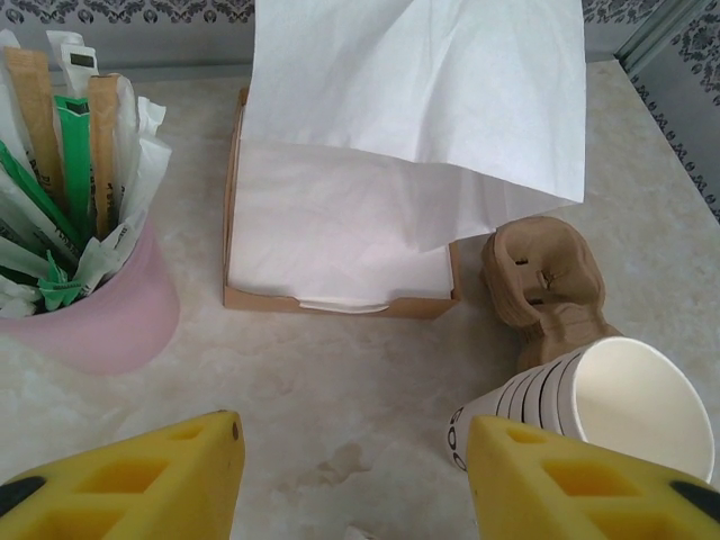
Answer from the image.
[INFO] lens-to-napkin box at column 338, row 242 distance: 39.7 centimetres.
[INFO] lens-to-pixel column 396, row 74 distance: 20.0 centimetres.
[INFO] lens-to-pixel column 138, row 82 distance: 47.5 centimetres.
[INFO] lens-to-pixel column 525, row 516 distance: 6.5 centimetres.
[INFO] lens-to-pixel column 196, row 407 distance: 36.3 centimetres.
[INFO] lens-to-pixel column 541, row 474 distance: 6.6 centimetres.
[INFO] pixel column 68, row 419 distance from viewpoint: 33.9 centimetres.
